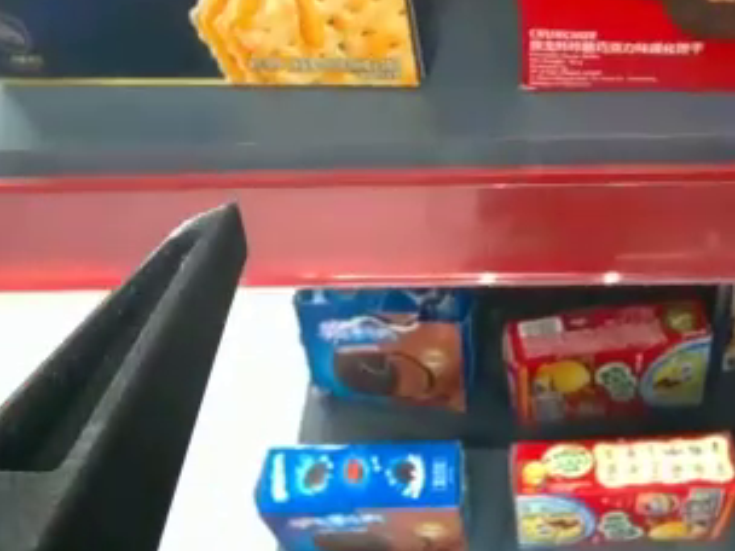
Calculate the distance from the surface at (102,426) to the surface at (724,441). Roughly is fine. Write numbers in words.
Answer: Fifty centimetres.
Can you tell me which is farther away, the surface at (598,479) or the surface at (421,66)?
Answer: The surface at (598,479).
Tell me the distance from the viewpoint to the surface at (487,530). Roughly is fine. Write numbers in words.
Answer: Fifty-six centimetres.
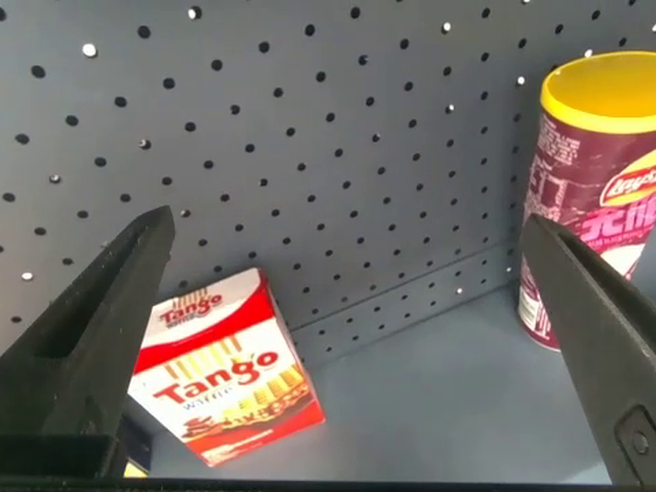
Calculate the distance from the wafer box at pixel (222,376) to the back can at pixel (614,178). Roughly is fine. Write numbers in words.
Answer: Twenty-five centimetres.
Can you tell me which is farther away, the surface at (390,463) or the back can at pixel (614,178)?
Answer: The surface at (390,463).
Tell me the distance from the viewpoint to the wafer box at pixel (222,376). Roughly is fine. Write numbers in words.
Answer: Twenty-eight centimetres.
